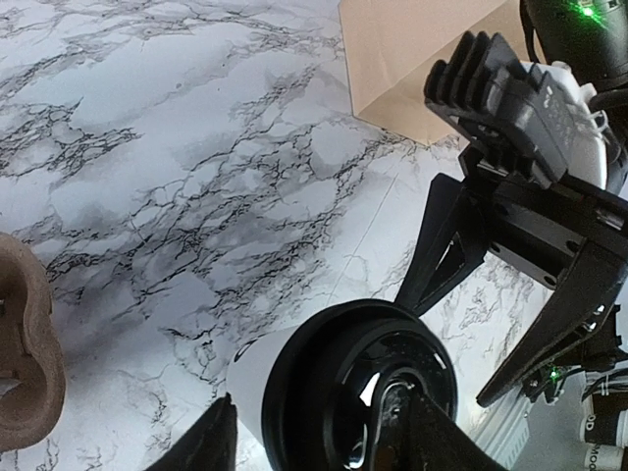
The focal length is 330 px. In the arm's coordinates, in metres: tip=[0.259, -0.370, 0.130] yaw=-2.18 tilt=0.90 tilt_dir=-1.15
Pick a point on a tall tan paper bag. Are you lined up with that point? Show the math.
Tall tan paper bag: pixel (395, 38)
Going straight down, the gripper lands at: (323, 414)
Offset right in the image ~ 0.114 m
Offset up in the image ~ 0.289 m
Image right, in the arm's axes = (cos(yaw), sin(yaw)) = (cos(-2.18), sin(-2.18)) = (-0.572, -0.820)
Image up, in the arm's axes = (-sin(yaw), cos(yaw)) = (0.820, -0.572)
Move = offset right * image right + offset up * image up = 0.114 * (-0.572, -0.820) + 0.289 * (0.820, -0.572) = (0.172, -0.259) m
New position = tip + move = (0.259, -0.370) + (0.172, -0.259) = (0.431, -0.629) m
Length of the move = sqrt(0.172**2 + (-0.259)**2) = 0.311 m
Lined up (within 0.02 m)? 0.311 >= 0.02, so no
